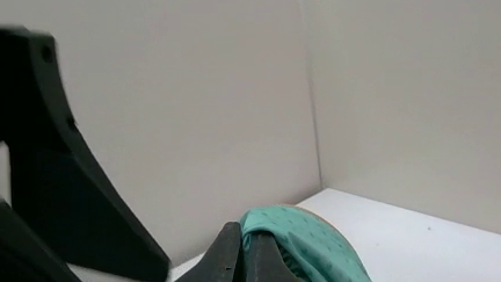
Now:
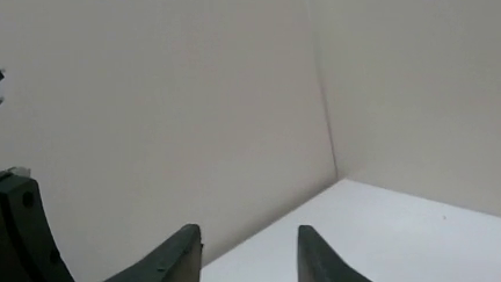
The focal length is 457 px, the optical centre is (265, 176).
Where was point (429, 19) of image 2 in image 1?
[423, 24]
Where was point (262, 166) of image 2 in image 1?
[246, 167]
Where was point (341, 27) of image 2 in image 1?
[334, 32]
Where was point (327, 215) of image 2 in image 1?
hidden
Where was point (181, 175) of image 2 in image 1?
[162, 167]
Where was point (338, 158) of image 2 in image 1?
[323, 166]
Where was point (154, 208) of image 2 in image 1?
[131, 199]
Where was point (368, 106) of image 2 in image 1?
[356, 113]
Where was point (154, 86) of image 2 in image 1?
[141, 72]
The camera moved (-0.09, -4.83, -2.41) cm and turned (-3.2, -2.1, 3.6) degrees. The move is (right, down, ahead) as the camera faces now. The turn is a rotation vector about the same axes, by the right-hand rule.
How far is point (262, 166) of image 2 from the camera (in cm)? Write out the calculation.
In image 1: (246, 167)
Lens distortion: small
Corrected for the turn = (246, 167) rotated by (3.2, 2.1, -3.6) degrees = (261, 142)
Disparity in y = 142 - 166 = -24 px
Pixels from centre = 142 - 176 = -34 px
Depth = (focal length * move down - pixels from centre * move ahead) / disparity = (457 * (-4.83) - (-34) * (-2.41)) / (-24) = (-2207.31 - 81.94) / (-24) = -2289.25 / (-24) = 95.4 cm
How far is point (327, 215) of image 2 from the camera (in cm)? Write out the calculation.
In image 1: hidden, so can't triangulate
Estimated depth ≈ 94.5 cm
